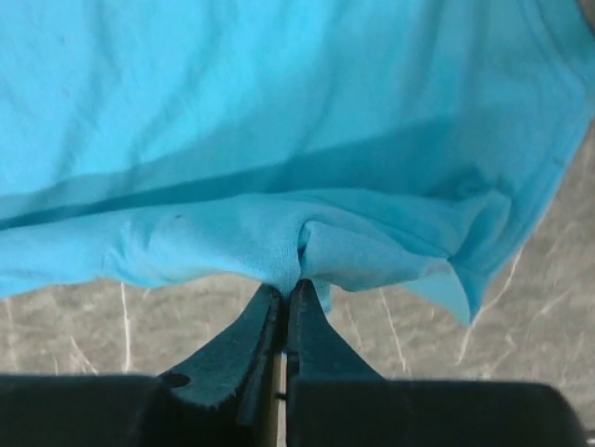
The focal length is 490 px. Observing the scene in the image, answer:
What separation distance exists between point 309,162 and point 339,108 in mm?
32

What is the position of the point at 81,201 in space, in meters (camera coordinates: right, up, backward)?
(-0.123, 0.012, -0.280)

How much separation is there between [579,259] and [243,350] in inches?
9.85

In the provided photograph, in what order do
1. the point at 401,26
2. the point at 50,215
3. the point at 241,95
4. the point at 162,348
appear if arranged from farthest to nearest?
1. the point at 162,348
2. the point at 50,215
3. the point at 241,95
4. the point at 401,26

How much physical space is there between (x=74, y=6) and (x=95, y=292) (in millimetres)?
166

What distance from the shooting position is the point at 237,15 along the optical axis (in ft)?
0.76

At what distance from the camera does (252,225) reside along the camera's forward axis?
0.595ft

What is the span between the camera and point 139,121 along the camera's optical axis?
0.842 ft

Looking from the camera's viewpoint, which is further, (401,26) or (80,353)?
(80,353)

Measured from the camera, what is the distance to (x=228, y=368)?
80 mm

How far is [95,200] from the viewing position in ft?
0.92

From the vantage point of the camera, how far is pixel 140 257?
250mm

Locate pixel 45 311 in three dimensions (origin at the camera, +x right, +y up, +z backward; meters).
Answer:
(-0.164, -0.057, -0.319)

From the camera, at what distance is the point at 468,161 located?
0.823 ft

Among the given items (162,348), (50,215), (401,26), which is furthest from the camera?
(162,348)

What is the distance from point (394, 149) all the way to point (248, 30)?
0.09m

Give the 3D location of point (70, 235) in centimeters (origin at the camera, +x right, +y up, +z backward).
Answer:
(-12.5, -0.7, -27.0)

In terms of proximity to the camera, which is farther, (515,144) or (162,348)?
(162,348)

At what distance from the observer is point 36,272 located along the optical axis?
285 mm

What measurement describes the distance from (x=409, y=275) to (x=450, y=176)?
0.290ft

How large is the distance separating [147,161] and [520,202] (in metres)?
0.20

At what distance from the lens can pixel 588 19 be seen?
0.717ft

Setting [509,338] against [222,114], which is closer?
[222,114]
